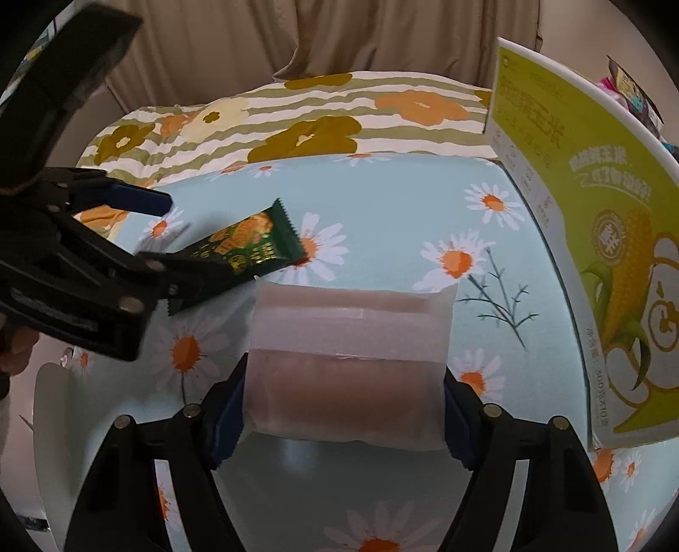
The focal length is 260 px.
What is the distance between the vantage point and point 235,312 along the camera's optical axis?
133 millimetres

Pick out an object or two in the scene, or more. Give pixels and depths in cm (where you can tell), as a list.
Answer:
- green packet [254, 246]: 14.6 cm
- beige curtain [382, 38]
- yellow-green corn-print box [594, 212]
- frosted wrapper [346, 374]: 9.3 cm

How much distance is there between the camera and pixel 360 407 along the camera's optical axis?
0.090m

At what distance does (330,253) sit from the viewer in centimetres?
14.8

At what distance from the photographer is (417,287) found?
13.3cm

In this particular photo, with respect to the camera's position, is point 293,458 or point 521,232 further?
point 521,232

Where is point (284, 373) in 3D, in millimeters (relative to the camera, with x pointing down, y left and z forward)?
(31, 21, 94)

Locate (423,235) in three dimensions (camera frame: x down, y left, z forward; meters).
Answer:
(-0.034, -0.051, 0.149)

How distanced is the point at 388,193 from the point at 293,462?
0.554 feet

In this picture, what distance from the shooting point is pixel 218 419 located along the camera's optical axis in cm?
6.9

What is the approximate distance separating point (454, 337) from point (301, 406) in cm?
7.9

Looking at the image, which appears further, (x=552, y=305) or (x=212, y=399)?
(x=552, y=305)

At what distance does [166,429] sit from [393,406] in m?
0.080

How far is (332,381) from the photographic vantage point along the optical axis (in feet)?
0.303

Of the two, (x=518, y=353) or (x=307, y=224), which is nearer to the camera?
(x=518, y=353)

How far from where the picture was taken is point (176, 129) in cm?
71.7

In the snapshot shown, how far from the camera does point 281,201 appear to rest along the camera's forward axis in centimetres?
17.4

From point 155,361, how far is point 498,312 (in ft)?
0.634
